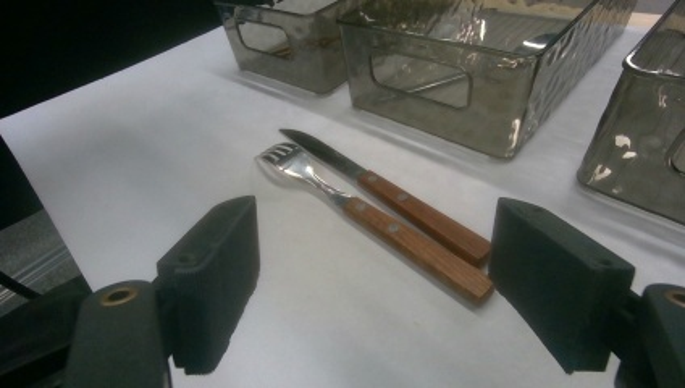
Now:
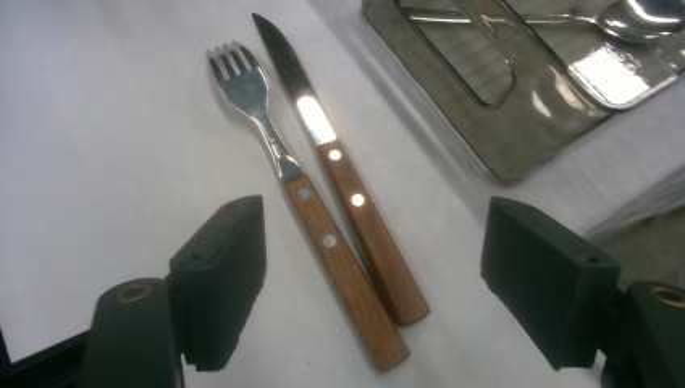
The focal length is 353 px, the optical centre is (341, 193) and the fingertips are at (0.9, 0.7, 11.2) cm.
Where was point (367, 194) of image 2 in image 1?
[407, 192]
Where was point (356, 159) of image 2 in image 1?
[388, 179]
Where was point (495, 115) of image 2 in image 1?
[473, 113]
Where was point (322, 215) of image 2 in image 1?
[380, 214]
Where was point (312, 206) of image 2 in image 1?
[370, 211]
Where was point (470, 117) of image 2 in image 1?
[459, 130]
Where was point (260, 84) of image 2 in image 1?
[302, 154]
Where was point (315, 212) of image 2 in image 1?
[374, 214]
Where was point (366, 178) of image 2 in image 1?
[401, 186]
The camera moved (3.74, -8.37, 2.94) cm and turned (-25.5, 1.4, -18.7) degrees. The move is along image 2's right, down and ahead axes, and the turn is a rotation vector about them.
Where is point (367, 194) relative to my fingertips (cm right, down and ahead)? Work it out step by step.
In image 1: (407, 192)
Lens distortion: small
Corrected for the turn = (407, 192) rotated by (25.5, -1.4, 18.7) degrees = (428, 50)
Shift in y = 50 - 194 = -144 px
Pixels from centre = 50 - 193 = -143 px
Depth = (focal length * move down - pixels from centre * move ahead) / shift = (353 * (-8.37) - (-143) * 2.94) / (-144) = (-2954.61 - (-420.42)) / (-144) = -2534.19 / (-144) = 17.6 cm
Right of the camera = (x - centre x) * depth / focal length = (367 - 341) * 17.6 / 353 = 1.3 cm
Down from the camera = (y - centre y) * depth / focal length = (194 - 193) * 17.6 / 353 = 0.0 cm
From the fingertips = (right, down, depth) - fingertips = (1.3, 0.0, 17.6) - (0.9, 0.7, 11.2) = (0.4, -0.7, 6.4) cm
Between the fingers? no
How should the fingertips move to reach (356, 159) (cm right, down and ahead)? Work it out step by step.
In image 1: (388, 179)
Lens distortion: small
Corrected for the turn = (388, 179) rotated by (25.5, -1.4, 18.7) degrees = (414, 28)
Shift in y = 28 - 159 = -131 px
Pixels from centre = 28 - 193 = -165 px
Depth = (focal length * move down - pixels from centre * move ahead) / shift = (353 * (-8.37) - (-165) * 2.94) / (-131) = (-2954.61 - (-485.1)) / (-131) = -2469.51 / (-131) = 18.9 cm
Right of the camera = (x - centre x) * depth / focal length = (356 - 341) * 18.9 / 353 = 0.8 cm
Down from the camera = (y - centre y) * depth / focal length = (159 - 193) * 18.9 / 353 = -1.8 cm
From the fingertips = (right, down, depth) - fingertips = (0.8, -1.8, 18.9) - (0.9, 0.7, 11.2) = (-0.1, -2.5, 7.7) cm
Between the fingers? no
